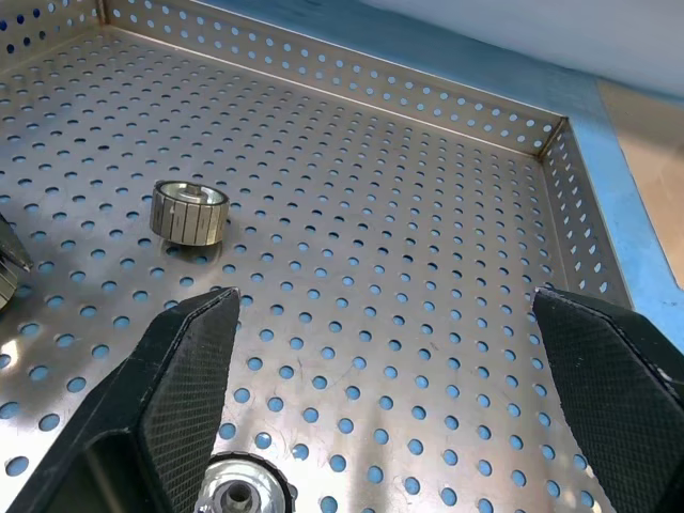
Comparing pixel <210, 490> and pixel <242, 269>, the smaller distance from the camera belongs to pixel <210, 490>.
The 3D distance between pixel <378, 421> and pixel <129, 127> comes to 23.5 centimetres.
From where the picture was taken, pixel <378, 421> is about 17.9 centimetres away.
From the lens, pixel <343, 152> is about 30.8 centimetres away.
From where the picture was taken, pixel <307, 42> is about 34.4 centimetres away.
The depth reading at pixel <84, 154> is 24.7 centimetres.
